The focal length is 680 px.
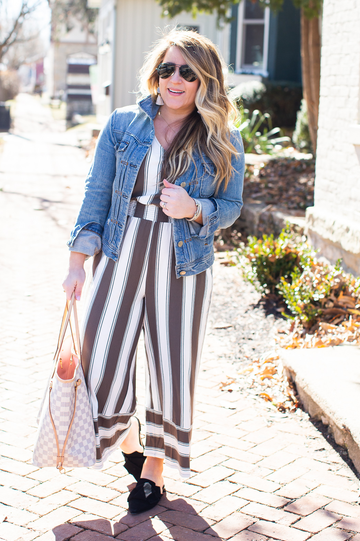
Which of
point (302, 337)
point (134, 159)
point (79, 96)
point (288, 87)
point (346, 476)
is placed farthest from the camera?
point (79, 96)

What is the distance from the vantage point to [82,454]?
266 cm

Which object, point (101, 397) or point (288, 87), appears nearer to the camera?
point (101, 397)

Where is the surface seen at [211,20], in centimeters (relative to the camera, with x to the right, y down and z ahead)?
(82, -642, 1731)

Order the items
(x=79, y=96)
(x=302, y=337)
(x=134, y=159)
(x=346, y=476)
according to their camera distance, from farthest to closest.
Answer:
(x=79, y=96)
(x=302, y=337)
(x=346, y=476)
(x=134, y=159)

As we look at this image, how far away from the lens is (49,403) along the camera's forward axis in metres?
2.61

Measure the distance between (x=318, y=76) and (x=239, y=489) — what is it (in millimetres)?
7410

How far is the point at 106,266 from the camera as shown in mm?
2736

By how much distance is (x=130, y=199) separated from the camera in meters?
2.70

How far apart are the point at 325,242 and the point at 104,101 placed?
13520 millimetres

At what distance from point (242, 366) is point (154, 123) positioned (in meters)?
2.30

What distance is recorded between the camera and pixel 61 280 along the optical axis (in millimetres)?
6394

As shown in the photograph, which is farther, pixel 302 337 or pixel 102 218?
pixel 302 337

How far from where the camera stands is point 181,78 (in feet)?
8.65

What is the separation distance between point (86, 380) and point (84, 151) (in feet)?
46.0

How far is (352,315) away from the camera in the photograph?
4795 millimetres

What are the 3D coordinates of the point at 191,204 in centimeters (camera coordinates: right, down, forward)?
(4, -25, 258)

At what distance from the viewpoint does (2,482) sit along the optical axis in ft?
10.2

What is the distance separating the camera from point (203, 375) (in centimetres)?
448

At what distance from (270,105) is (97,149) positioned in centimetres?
1116

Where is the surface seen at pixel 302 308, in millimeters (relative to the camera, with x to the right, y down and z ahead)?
(890, 277, 4982)

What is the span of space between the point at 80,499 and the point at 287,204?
5.42 metres

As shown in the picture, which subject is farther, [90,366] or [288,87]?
[288,87]
